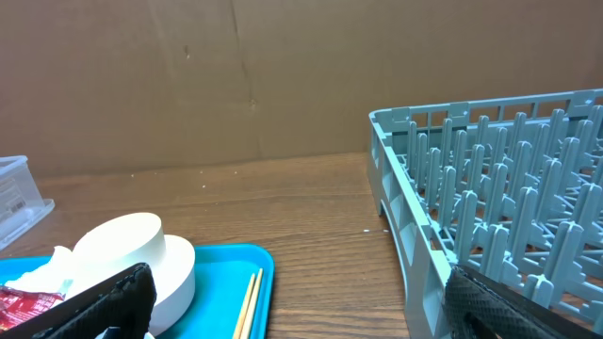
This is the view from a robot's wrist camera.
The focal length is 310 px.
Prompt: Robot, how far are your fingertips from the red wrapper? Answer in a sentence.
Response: The gap between the jaw tips and the red wrapper is about 14.8 inches.

